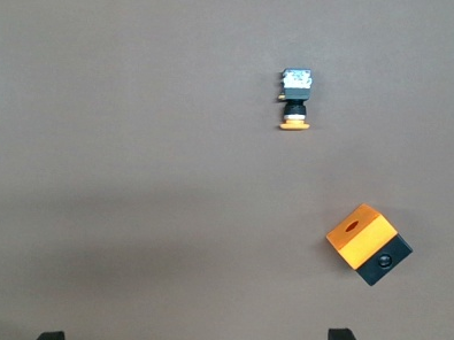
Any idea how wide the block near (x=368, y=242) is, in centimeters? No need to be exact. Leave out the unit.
9
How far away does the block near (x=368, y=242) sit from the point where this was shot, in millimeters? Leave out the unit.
553
